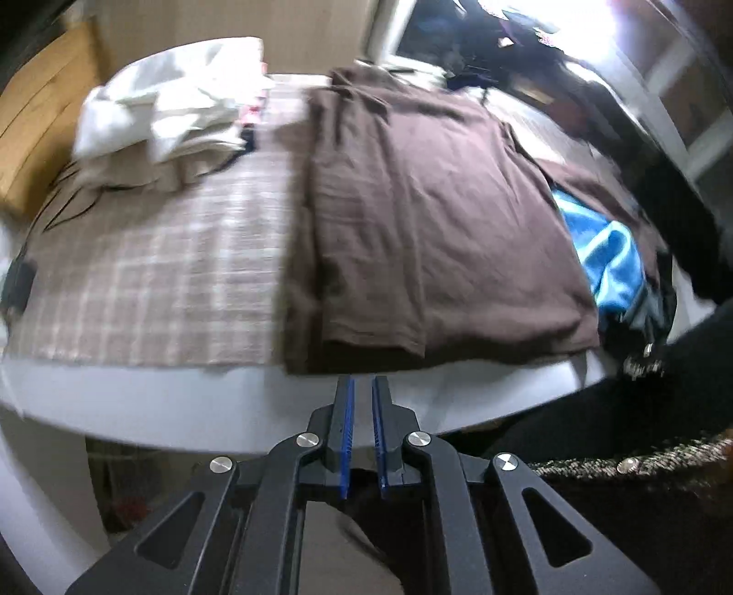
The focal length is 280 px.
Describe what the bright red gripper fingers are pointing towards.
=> The gripper fingers are dark grey or black with blue inner edges, not bright red, and they point towards the white edge of the surface where a brown garment lies.
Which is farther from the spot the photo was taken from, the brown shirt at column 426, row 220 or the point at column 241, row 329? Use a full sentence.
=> From the camera's viewpoint, the farther of the brown shirt at column 426, row 220 and the point at column 241, row 329 is the brown shirt at column 426, row 220.
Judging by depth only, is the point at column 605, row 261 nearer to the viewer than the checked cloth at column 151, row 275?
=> No
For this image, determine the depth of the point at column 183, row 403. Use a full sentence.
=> Seen from the camera, the point at column 183, row 403 lies at a depth of 193 mm.
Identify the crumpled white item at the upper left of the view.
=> It is a bunched-up pile of white cloth.
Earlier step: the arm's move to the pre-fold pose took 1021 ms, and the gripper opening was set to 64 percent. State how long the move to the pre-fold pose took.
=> The move to the pre-fold pose took 1021 ms.
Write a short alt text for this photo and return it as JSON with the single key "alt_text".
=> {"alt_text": "A gripper facing a checked surface with a partly folded garment and a crumpled pile of cloth on it"}
